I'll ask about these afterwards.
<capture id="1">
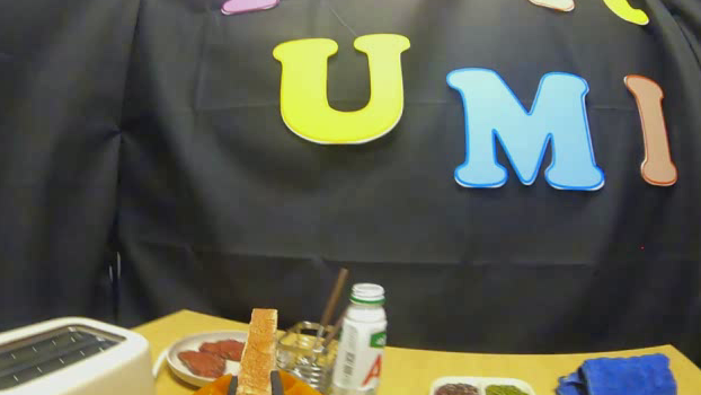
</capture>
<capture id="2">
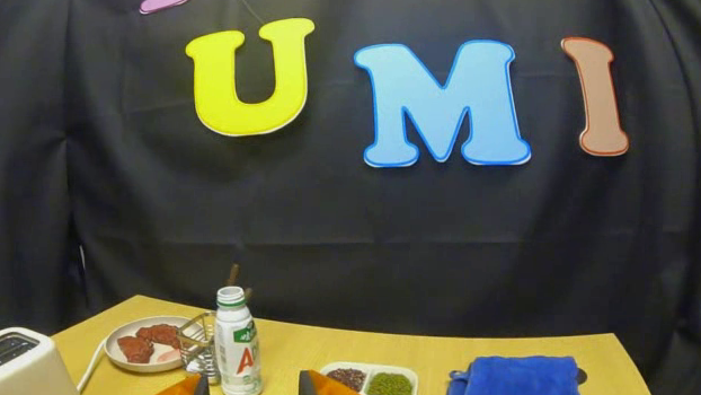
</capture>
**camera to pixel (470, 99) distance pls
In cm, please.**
70.6 centimeters.

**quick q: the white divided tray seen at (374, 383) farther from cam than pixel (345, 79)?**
No.

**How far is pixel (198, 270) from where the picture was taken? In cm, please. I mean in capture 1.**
83.5 centimeters.

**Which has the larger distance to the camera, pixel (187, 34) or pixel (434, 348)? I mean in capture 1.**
Pixel (187, 34).

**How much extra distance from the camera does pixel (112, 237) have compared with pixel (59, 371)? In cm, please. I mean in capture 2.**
58.9 centimeters.

